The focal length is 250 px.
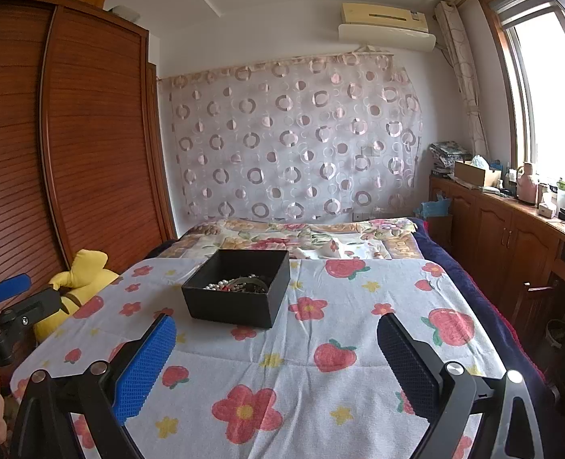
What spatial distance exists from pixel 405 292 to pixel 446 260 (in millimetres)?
796

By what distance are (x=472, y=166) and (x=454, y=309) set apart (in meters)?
1.569

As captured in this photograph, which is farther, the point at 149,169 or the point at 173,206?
the point at 173,206

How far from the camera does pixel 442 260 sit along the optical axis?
3.056 ft

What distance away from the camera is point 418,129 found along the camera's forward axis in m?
1.817

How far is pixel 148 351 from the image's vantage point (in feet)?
0.248

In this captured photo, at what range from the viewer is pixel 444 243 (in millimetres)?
1612

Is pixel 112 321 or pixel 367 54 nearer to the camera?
pixel 112 321

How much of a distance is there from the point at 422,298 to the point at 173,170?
238.5cm

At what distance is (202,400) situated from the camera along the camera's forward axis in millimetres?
198

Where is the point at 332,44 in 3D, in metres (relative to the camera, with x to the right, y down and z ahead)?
(0.442, -1.629, 1.697)

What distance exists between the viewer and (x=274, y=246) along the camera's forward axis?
123.7 cm

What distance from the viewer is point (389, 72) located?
169.6 centimetres

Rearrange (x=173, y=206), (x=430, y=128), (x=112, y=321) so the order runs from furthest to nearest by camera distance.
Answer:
(x=173, y=206), (x=430, y=128), (x=112, y=321)

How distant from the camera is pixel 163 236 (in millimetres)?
1386

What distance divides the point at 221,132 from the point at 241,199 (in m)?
0.646

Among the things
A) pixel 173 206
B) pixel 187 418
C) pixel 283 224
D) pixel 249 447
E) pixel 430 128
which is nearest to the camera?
pixel 249 447

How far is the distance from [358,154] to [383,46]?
1.104 m

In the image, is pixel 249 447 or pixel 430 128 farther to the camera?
pixel 430 128

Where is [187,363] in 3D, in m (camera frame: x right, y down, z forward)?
(-0.112, 0.157, 0.248)

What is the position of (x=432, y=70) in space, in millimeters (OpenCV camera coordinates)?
(1370, -1492, 1612)

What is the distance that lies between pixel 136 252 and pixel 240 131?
54.78 inches

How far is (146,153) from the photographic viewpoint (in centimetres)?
120.2
